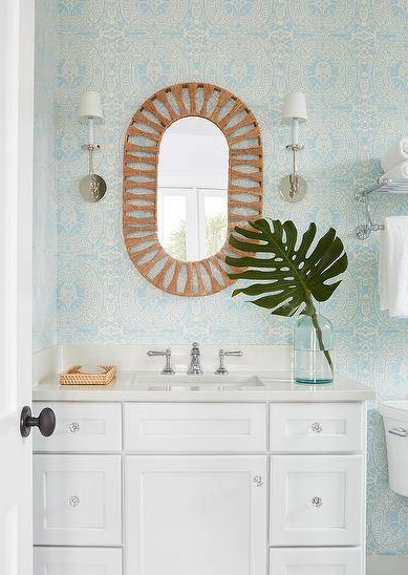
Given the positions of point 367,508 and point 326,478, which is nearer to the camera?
point 326,478

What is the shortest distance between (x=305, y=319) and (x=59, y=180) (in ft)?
3.68

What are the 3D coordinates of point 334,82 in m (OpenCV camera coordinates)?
(0.52, -0.82, 2.48)

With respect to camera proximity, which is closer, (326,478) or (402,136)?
(326,478)

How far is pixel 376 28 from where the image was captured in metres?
2.50

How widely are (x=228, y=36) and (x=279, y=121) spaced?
39 centimetres

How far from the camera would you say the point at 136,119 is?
2435 mm

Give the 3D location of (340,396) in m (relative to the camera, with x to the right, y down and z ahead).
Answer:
(0.44, 0.35, 1.91)

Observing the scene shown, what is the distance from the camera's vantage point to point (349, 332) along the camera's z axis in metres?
2.44

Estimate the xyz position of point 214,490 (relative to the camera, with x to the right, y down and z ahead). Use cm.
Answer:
(3, 65, 189)

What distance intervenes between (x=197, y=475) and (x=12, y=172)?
1.18m

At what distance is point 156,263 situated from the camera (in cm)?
242

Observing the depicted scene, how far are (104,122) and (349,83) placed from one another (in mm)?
1001

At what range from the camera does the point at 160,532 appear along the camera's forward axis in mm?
1872

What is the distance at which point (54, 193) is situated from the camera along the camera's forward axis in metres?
2.39

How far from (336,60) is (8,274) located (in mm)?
1890

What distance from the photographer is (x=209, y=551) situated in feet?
6.15

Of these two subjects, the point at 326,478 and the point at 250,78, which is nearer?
the point at 326,478

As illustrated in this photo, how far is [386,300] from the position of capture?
2292 mm

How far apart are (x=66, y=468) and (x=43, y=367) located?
423mm

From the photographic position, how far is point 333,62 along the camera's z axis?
2481 mm
